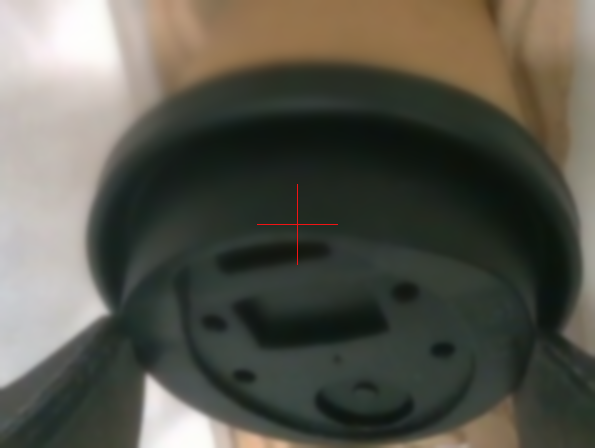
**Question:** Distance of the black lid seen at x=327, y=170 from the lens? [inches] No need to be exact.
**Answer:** roughly 4 in

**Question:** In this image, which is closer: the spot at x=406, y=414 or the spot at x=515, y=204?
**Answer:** the spot at x=515, y=204

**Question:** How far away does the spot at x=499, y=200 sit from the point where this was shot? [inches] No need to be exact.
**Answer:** roughly 5 in

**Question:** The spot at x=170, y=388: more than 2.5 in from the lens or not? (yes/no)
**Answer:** yes

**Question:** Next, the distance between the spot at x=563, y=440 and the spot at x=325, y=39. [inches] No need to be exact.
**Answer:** roughly 3 in

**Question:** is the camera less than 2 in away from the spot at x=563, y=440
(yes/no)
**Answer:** no

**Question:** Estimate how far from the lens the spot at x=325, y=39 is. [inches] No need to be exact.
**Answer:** roughly 5 in

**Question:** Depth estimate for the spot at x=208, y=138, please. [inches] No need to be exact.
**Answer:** roughly 5 in

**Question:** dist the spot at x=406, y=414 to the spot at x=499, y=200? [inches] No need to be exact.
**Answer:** roughly 2 in

